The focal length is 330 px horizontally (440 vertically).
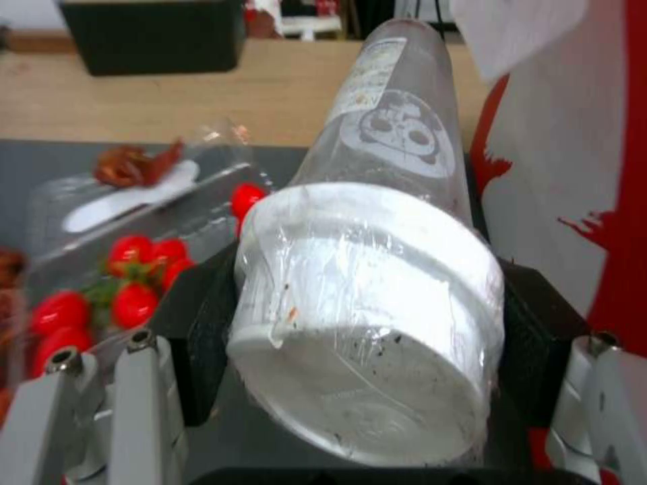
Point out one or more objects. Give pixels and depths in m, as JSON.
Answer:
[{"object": "cup", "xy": [377, 297], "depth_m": 0.077}]

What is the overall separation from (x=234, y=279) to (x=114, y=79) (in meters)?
0.512

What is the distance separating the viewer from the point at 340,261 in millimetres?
81

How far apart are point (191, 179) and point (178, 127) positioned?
10.8 centimetres

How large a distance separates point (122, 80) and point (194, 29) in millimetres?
131

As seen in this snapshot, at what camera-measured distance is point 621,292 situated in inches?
4.99

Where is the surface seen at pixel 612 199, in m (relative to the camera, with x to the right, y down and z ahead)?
(0.117, -0.013, 0.131)

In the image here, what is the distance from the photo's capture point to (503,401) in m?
0.215

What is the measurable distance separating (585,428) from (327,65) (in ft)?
1.609

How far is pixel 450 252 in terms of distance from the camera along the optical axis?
8.3 centimetres

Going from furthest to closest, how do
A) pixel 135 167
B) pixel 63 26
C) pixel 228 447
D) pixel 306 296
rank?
pixel 63 26 > pixel 135 167 > pixel 228 447 > pixel 306 296

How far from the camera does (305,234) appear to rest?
86 mm

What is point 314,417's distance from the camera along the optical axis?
107mm

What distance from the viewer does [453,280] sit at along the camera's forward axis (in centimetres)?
8.3

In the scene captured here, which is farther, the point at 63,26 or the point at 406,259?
the point at 63,26

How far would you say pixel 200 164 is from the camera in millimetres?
358

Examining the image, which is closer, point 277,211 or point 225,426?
point 277,211

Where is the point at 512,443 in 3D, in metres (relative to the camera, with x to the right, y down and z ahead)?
(0.118, 0.096, 0.203)
